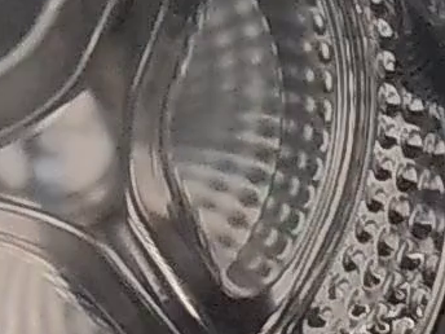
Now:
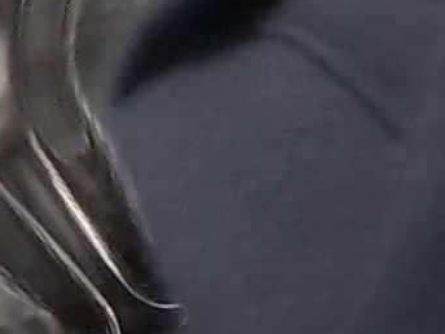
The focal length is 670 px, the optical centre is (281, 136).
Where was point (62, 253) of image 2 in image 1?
[150, 299]
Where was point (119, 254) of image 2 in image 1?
[199, 300]
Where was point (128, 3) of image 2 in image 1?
[216, 85]
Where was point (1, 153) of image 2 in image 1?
[102, 217]
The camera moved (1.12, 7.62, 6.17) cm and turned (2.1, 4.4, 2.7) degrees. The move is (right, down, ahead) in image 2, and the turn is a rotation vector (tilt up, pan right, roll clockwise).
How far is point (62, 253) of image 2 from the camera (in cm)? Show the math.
Match in image 1: (150, 299)
Lens distortion: too large to triangulate
Depth by eye ≈ 42.3 cm
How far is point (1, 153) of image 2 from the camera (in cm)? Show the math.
Match in image 1: (102, 217)
Lens distortion: too large to triangulate
Depth by eye ≈ 38.6 cm
